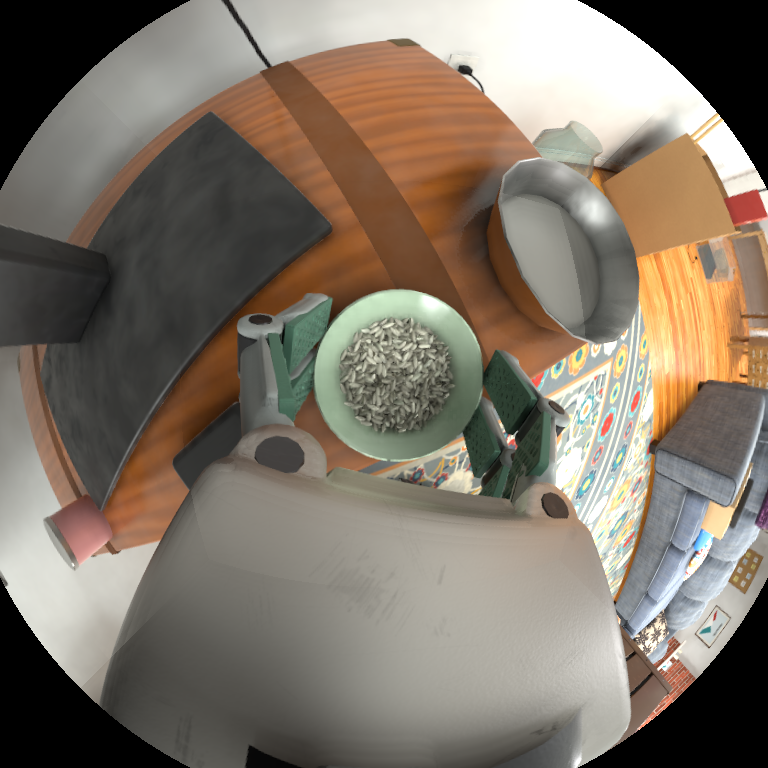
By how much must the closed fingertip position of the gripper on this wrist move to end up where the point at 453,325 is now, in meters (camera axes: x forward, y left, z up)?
(0.003, -0.027, 0.026)

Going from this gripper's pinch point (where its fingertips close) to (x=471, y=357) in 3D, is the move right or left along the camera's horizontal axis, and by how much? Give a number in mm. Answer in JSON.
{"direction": "right", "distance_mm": 38}

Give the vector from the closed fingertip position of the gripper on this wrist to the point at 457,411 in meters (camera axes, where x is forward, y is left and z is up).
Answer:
(0.012, -0.032, -0.020)

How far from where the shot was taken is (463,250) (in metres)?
0.154

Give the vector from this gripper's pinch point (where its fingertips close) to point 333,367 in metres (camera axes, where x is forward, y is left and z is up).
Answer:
(0.009, 0.037, 0.004)

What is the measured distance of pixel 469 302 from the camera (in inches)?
6.23

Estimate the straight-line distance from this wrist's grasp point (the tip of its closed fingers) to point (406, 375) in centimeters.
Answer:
1.7

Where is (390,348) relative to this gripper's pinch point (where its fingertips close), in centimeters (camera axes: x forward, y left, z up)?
(1.2, 0.6, 1.4)

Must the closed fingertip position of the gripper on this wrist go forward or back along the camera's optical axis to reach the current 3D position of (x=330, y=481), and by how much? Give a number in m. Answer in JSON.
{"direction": "back", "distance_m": 0.088}

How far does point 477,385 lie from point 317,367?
8.4 centimetres

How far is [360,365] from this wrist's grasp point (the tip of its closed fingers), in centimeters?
2.6

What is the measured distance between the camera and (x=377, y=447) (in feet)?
0.451

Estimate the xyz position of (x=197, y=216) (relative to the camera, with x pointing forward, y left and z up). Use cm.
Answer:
(12.7, 13.7, 12.3)

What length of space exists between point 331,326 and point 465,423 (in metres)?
0.086

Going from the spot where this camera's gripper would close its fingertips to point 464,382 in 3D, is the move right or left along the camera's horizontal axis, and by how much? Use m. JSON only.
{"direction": "right", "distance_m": 0.035}

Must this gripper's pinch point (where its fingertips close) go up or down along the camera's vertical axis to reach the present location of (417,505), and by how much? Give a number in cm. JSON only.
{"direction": "down", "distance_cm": 2.4}

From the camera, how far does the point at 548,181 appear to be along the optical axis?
12.9 centimetres

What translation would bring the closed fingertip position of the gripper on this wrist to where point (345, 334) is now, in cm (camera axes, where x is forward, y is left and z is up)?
(0.6, 3.0, 2.1)

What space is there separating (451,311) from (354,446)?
0.086 meters

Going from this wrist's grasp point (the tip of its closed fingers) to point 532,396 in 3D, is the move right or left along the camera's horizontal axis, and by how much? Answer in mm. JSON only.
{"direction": "right", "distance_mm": 49}
